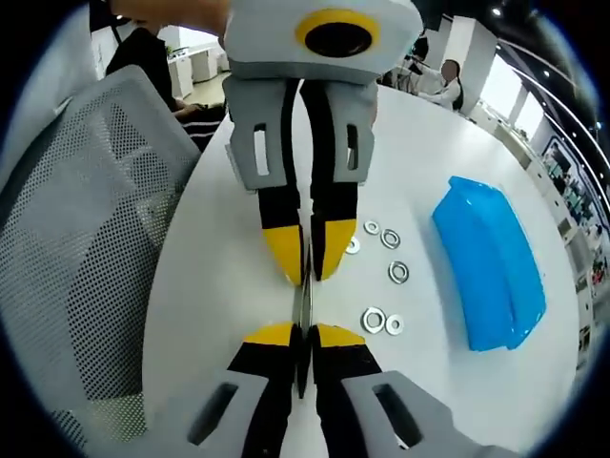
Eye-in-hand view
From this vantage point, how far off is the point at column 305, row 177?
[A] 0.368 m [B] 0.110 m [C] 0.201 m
[C]
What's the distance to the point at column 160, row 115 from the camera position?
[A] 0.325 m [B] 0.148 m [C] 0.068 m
[B]
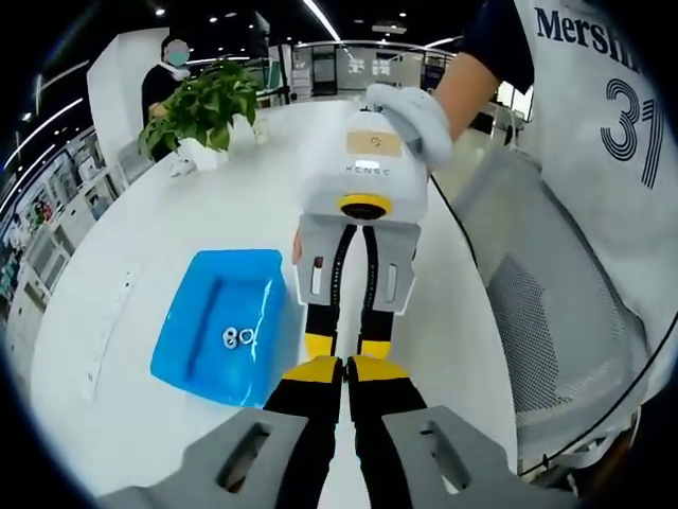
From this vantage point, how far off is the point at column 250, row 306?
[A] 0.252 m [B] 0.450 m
[A]
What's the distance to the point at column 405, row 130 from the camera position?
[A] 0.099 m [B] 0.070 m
[A]
